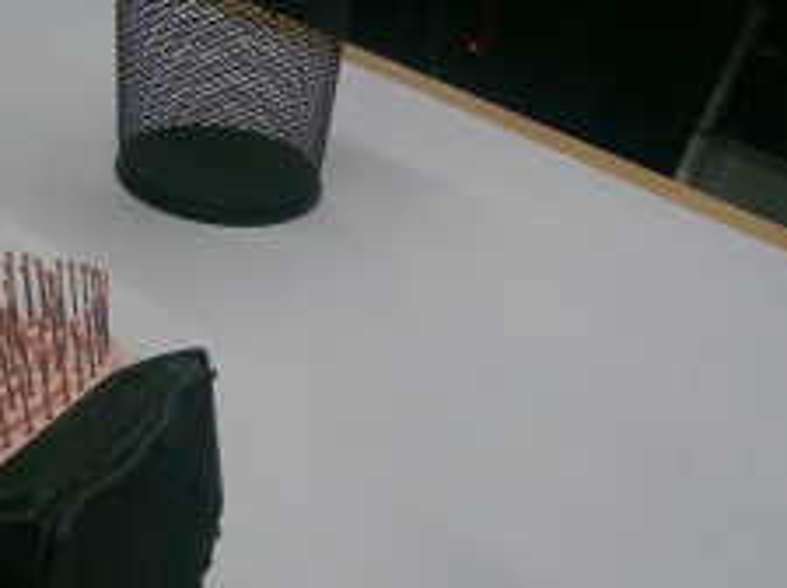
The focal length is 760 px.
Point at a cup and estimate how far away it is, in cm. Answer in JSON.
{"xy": [229, 75], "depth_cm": 26.1}
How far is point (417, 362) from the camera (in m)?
0.25
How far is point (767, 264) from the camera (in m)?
0.39
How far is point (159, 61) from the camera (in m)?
0.26
